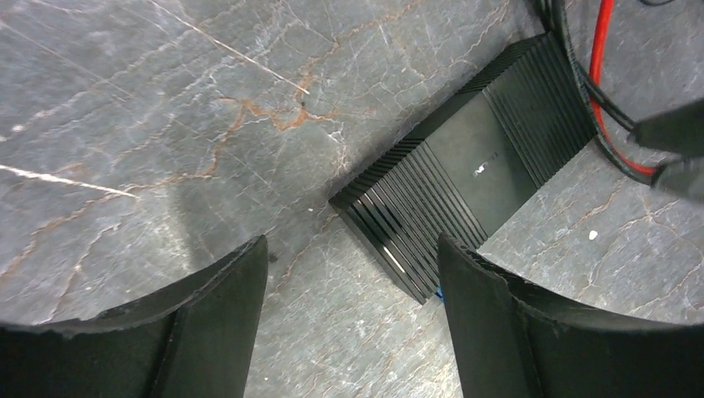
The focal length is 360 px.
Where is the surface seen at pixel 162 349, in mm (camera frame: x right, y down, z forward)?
(-38, 29, 68)

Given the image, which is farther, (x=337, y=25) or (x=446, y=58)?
(x=446, y=58)

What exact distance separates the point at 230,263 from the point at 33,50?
0.388ft

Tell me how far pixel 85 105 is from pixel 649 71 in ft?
1.080

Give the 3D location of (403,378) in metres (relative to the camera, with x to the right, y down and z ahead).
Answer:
(0.027, 0.107, 0.214)

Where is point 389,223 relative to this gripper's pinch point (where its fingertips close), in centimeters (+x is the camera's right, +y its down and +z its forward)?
(1.7, -0.8, 1.8)

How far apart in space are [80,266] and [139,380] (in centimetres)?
12.3

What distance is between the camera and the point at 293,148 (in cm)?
17.5

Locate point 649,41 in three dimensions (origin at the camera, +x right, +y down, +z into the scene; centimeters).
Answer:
(19.6, -10.7, 23.9)

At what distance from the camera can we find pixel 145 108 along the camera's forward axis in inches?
6.00

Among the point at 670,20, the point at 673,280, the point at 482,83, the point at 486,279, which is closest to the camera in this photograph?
the point at 486,279

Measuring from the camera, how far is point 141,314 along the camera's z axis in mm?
74

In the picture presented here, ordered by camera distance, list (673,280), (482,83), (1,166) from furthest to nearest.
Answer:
(673,280), (482,83), (1,166)

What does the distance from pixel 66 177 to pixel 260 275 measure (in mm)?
92

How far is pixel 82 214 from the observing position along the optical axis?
15.1cm

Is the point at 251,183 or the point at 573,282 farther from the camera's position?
the point at 573,282

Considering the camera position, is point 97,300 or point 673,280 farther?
point 673,280

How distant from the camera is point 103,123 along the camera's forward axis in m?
0.149

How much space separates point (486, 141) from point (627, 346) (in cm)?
14.3

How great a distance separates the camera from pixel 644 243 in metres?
0.266

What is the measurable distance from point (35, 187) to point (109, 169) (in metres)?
0.027

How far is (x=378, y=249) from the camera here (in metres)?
0.167

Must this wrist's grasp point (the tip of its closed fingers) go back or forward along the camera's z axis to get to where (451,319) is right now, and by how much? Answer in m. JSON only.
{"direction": "back", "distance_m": 0.018}

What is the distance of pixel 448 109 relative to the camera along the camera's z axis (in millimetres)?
178

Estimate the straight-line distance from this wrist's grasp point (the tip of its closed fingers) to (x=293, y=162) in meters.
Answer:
0.054

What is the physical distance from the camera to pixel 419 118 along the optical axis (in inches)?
7.62

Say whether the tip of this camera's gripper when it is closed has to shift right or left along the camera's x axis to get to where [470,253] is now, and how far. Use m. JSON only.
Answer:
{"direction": "right", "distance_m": 0.041}
